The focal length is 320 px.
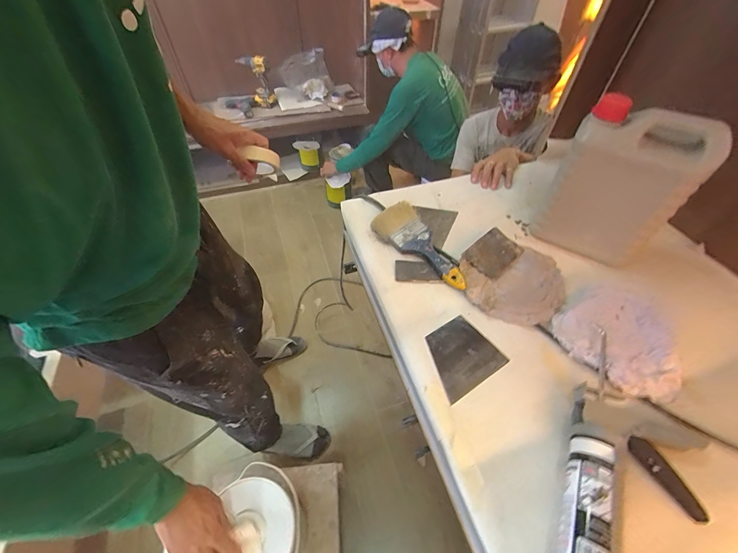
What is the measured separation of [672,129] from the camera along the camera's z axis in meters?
0.416

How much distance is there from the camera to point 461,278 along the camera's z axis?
0.519 m

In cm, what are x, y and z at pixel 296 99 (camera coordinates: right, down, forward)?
(-36.7, -90.1, 161.8)

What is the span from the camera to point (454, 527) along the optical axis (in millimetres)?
873

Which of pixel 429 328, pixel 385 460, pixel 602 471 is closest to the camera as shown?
pixel 602 471

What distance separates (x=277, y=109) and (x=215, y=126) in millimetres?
1275

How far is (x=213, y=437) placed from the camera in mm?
1076

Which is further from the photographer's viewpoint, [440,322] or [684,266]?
[684,266]

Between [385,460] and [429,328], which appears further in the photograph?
[385,460]

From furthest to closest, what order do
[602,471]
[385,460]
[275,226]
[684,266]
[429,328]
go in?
[275,226] > [385,460] > [684,266] > [429,328] > [602,471]

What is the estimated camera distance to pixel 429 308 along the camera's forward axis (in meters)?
0.516

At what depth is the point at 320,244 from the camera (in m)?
1.583

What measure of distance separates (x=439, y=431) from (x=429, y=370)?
3.10 inches

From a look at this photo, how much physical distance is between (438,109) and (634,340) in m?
1.068

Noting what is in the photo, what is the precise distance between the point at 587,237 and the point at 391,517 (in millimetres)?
917

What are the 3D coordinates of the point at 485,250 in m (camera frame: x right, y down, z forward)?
(0.198, -0.044, 0.541)

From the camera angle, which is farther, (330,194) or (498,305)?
(330,194)

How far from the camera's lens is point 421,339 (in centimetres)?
47.9

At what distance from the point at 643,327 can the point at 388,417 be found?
33.22 inches

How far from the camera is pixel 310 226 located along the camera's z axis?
5.505 ft

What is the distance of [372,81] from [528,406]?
1.444m

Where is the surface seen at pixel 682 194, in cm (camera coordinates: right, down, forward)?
(41.3, -10.8, 41.9)

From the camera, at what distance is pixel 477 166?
70.9 cm
